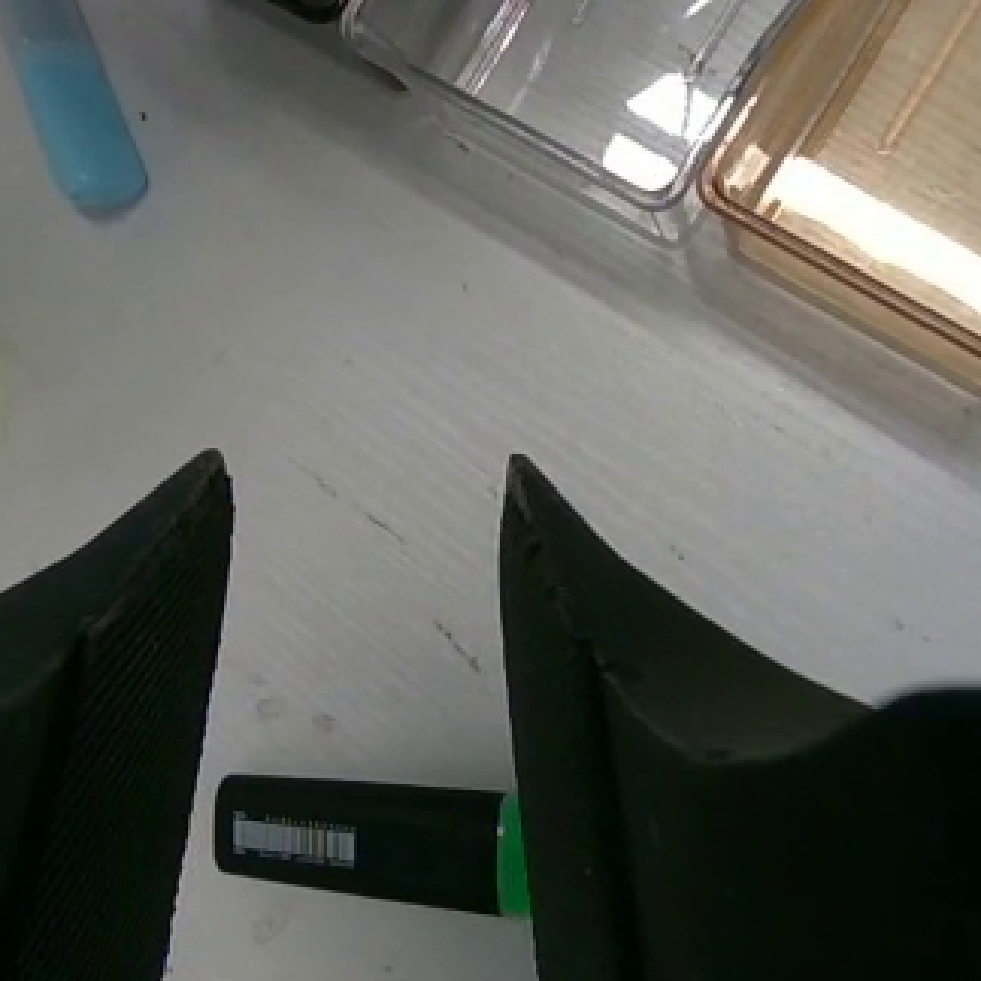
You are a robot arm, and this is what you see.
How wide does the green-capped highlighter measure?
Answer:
roughly 0.026 m
